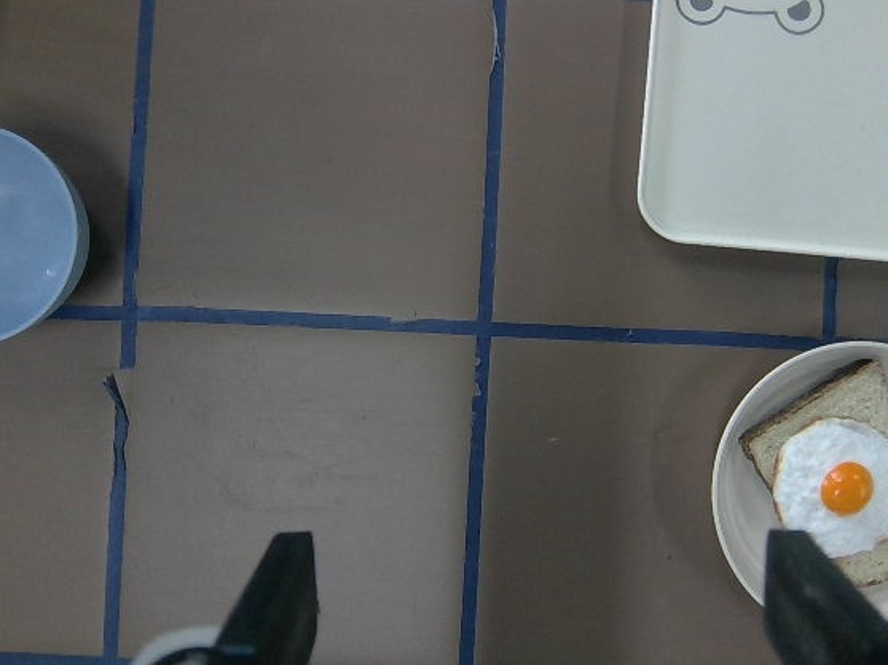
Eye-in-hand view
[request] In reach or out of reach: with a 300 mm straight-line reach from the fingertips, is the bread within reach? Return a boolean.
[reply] false
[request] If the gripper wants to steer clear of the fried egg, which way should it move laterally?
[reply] left
